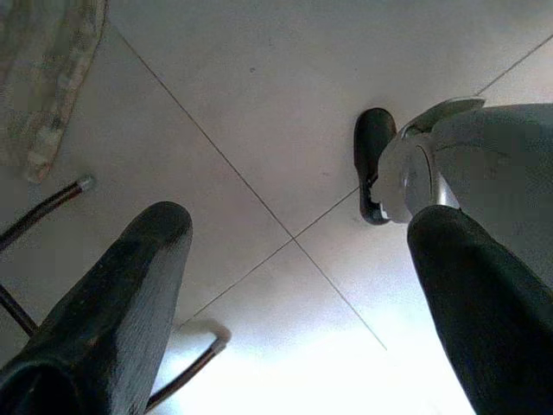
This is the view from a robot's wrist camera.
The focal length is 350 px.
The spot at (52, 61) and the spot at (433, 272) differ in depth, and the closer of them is the spot at (433, 272).
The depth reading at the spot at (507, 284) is 6.4 cm.
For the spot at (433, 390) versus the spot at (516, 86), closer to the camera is the spot at (516, 86).
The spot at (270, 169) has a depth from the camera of 60.5 cm.
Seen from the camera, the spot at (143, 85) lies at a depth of 59.8 cm.
